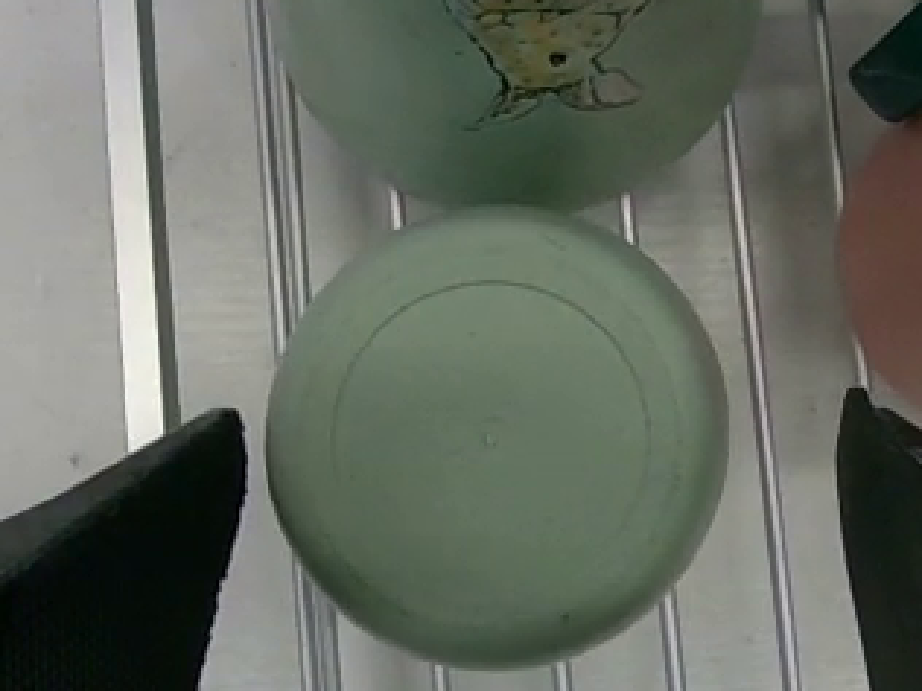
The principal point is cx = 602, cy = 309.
- With axes x right, y forward, z up, give the vector in centimetres that goes from the camera to the sage green cup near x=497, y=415.
= (-1.2, 13.2, -1.2)
